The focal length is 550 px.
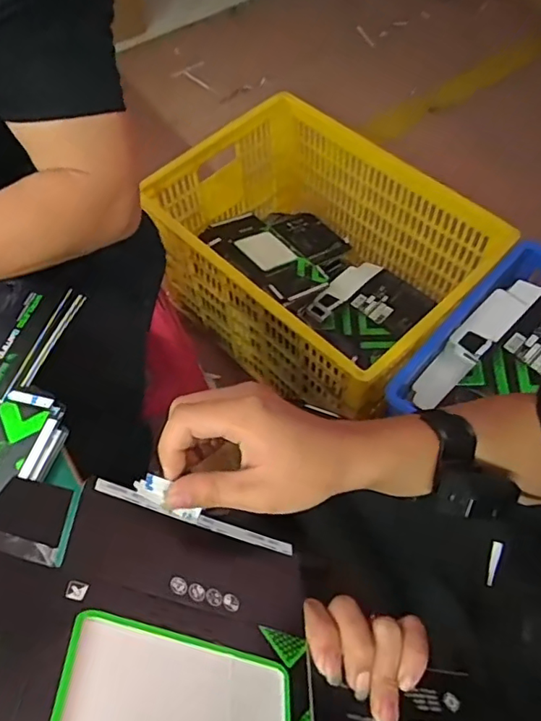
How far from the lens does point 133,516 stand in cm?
33.4

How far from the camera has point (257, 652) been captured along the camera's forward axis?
0.314 meters

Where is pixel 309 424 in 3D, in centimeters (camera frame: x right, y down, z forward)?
(2.6, 4.3, 36.6)

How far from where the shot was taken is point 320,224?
5.286 feet

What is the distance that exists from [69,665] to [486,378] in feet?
2.974

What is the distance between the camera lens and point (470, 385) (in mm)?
1008

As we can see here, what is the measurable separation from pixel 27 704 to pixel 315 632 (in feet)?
0.549

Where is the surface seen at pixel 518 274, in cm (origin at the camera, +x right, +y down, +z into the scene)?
(52.0, -17.9, 115.1)

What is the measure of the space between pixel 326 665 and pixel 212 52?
240.0 centimetres

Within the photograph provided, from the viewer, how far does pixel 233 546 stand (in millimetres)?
365

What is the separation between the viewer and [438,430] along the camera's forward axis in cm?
42.7

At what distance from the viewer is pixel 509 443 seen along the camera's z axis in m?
0.462

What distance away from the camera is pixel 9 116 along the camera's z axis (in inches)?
21.42

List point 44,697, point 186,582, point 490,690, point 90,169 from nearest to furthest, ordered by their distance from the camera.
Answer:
point 44,697
point 186,582
point 490,690
point 90,169

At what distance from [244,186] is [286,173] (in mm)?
129

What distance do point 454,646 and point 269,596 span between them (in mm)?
290

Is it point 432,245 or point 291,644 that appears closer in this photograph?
point 291,644

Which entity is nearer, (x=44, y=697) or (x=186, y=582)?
(x=44, y=697)

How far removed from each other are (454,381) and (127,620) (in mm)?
880

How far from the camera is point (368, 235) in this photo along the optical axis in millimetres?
1504

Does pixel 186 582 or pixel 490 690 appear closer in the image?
pixel 186 582

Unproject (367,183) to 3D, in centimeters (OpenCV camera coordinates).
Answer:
(23.8, -43.4, 134.6)

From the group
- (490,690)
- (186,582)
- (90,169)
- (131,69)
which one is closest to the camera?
(186,582)
